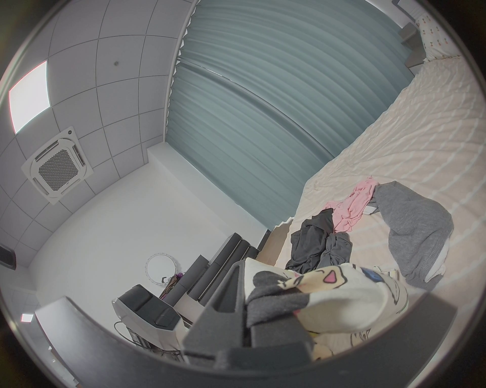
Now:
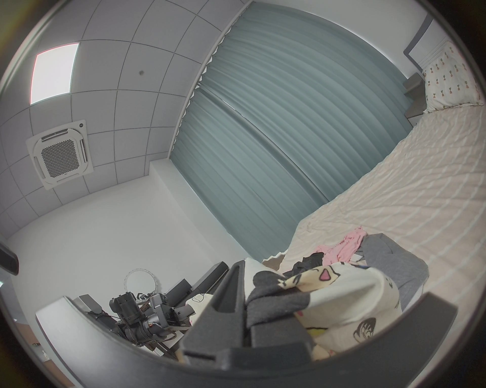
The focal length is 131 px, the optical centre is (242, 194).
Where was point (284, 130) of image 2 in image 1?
[277, 88]
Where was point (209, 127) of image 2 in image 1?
[198, 99]
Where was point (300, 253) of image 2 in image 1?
[309, 213]
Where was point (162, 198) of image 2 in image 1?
[166, 182]
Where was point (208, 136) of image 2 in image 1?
[199, 109]
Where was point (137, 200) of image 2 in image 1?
[143, 189]
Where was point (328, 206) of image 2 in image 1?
[334, 161]
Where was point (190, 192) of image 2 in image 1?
[192, 170]
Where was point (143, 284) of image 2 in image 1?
[164, 267]
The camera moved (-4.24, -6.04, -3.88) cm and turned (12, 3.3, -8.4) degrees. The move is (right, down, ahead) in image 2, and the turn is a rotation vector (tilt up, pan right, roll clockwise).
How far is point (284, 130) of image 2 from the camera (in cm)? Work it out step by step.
Same point in image 1: (277, 88)
Lens distortion: too large to triangulate
Depth by eye ≈ 132.9 cm
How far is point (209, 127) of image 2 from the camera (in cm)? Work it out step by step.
Same point in image 1: (198, 99)
Lens distortion: too large to triangulate
Depth by eye ≈ 182.8 cm
